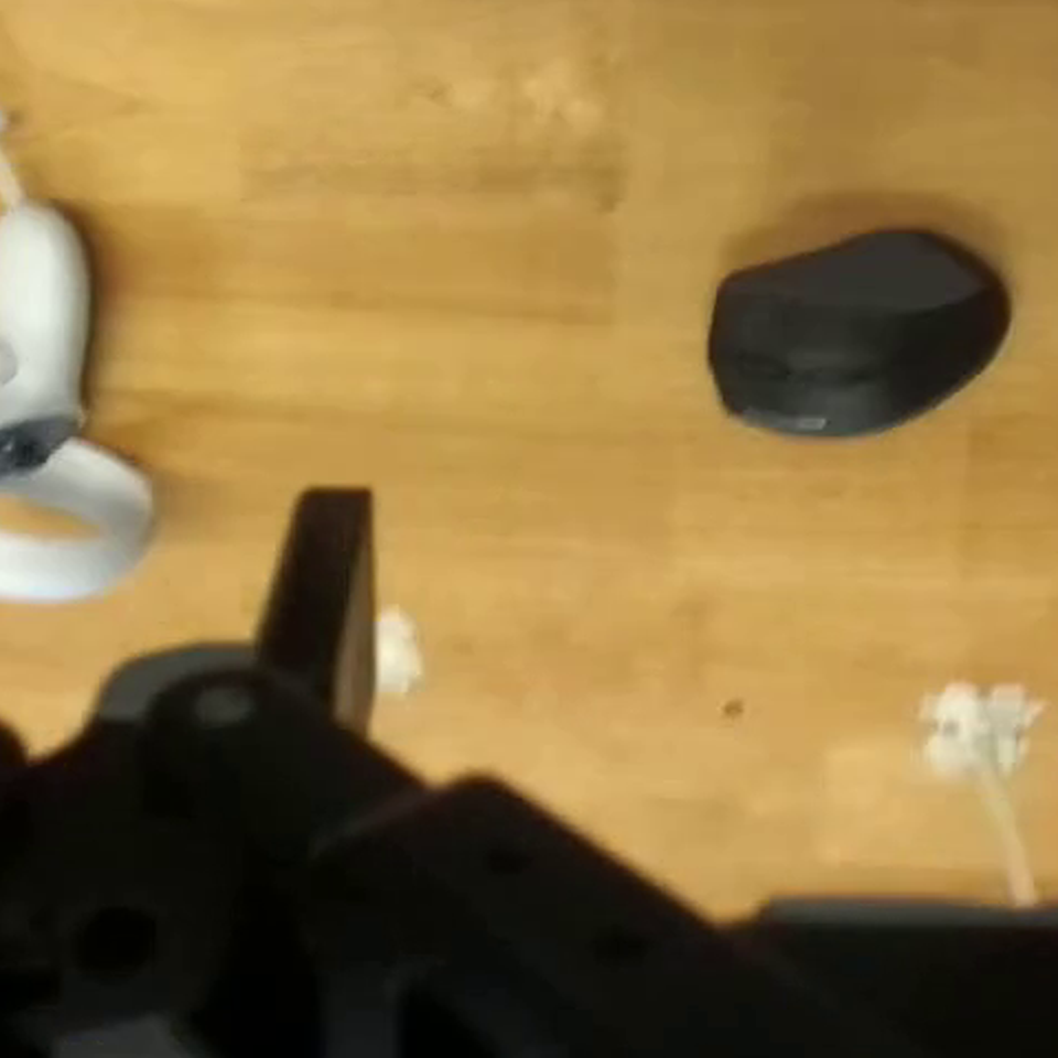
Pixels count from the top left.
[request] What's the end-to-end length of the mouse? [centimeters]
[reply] 10.6
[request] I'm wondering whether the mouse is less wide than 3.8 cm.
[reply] Nope
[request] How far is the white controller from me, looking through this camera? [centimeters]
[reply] 58.0
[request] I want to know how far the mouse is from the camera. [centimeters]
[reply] 54.6
